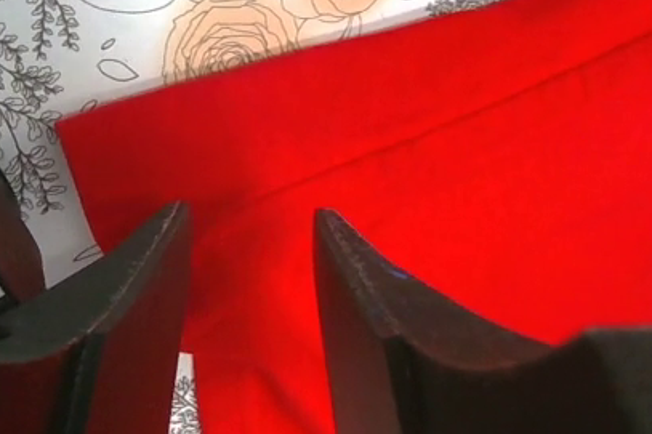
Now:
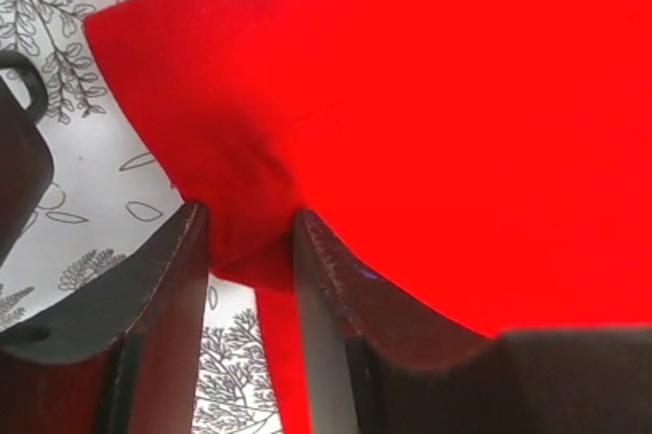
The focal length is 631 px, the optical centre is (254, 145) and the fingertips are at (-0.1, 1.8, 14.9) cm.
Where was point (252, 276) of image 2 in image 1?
[189, 345]
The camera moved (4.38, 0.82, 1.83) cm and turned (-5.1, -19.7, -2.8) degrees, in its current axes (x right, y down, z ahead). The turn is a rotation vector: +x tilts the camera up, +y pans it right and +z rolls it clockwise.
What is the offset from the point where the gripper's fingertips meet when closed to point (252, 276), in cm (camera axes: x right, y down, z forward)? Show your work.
In image 1: (189, 345)
Lens distortion: small
With the camera's turn undone = (189, 345) rotated by (5.1, 19.7, 2.8) degrees = (400, 290)
Parallax in x = 400 - 252 = 148 px
Pixels from centre = 400 - 254 = 146 px
Depth = (focal length * move right - pixels from centre * move ahead) / parallax = (631 * 4.38 - 146 * 1.83) / 148 = (2763.78 - 267.18) / 148 = 2496.6 / 148 = 16.9 cm
Right of the camera = (x - centre x) * depth / focal length = (252 - 254) * 16.9 / 631 = -0.1 cm
Down from the camera = (y - centre y) * depth / focal length = (276 - 145) * 16.9 / 631 = 3.5 cm
From the fingertips = (right, down, depth) - fingertips = (-0.1, 3.5, 16.9) - (-0.1, 1.8, 14.9) = (0.0, 1.7, 2.0) cm
If I closed now, would that point be between the fingertips? no
